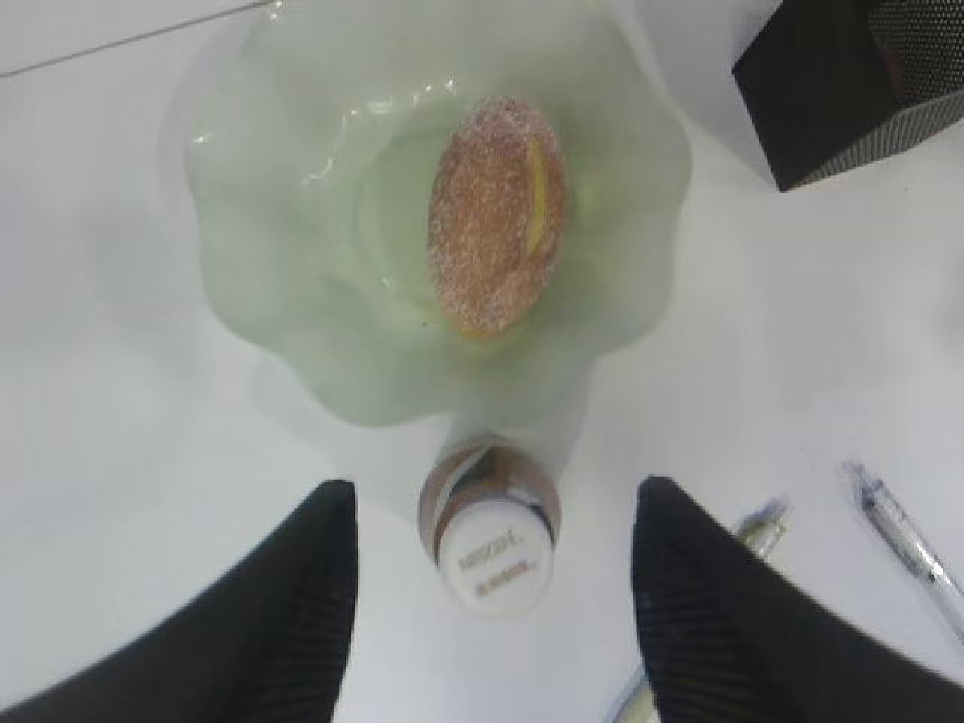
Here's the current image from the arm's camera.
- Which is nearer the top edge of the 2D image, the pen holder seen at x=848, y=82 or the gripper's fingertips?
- the pen holder seen at x=848, y=82
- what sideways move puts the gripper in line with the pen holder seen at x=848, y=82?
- 14.2 cm to the right
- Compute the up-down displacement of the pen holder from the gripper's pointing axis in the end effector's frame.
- 6.1 cm up
